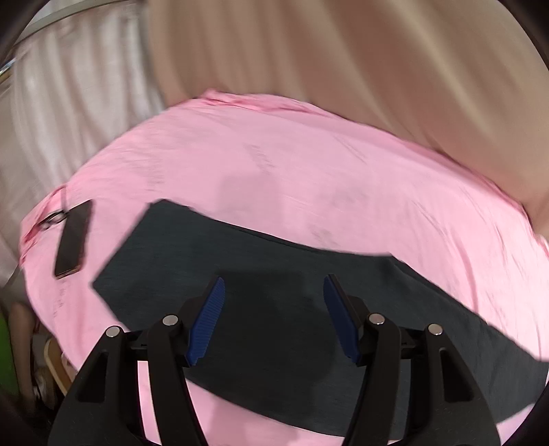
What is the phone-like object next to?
It is next to a dark piece of cloth.

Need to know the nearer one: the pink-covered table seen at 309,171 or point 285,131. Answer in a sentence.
The pink-covered table seen at 309,171 is closer.

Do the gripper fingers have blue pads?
Yes, they do.

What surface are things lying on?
They are lying on a surface covered with pink cloth.

